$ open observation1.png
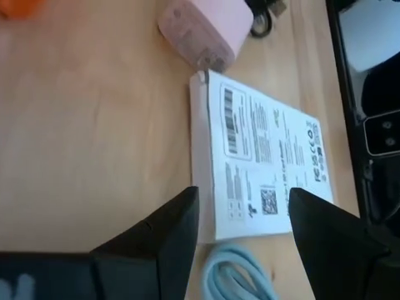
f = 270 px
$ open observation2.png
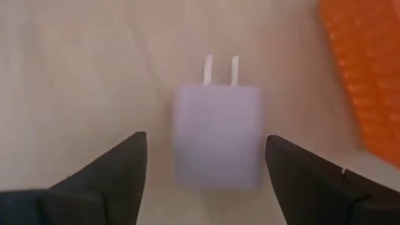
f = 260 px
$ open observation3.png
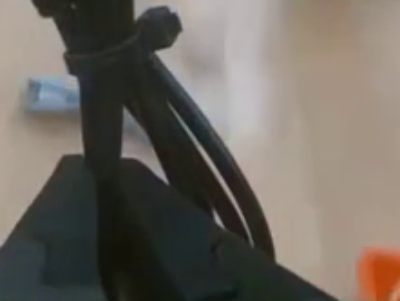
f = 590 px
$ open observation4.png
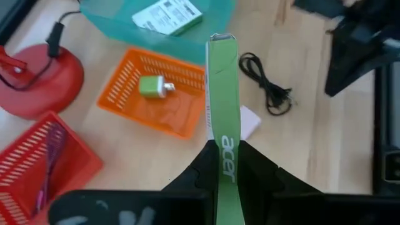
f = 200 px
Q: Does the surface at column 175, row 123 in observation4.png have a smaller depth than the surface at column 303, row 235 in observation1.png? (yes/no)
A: no
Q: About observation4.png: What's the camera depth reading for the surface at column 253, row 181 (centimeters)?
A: 6.8 cm
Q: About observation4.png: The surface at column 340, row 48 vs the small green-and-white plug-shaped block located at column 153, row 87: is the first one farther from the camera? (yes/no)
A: no
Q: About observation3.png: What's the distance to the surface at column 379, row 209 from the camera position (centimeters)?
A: 34.8 cm
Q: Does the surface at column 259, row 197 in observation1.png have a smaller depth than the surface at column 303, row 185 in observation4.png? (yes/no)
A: no
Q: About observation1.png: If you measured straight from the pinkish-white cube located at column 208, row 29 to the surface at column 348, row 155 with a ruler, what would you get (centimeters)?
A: 21.0 cm
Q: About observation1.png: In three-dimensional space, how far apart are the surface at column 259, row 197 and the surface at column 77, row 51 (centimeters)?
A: 10.5 cm
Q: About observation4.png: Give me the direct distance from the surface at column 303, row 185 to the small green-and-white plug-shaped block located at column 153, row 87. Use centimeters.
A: 29.5 cm
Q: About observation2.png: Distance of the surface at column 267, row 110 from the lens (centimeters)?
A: 13.9 cm
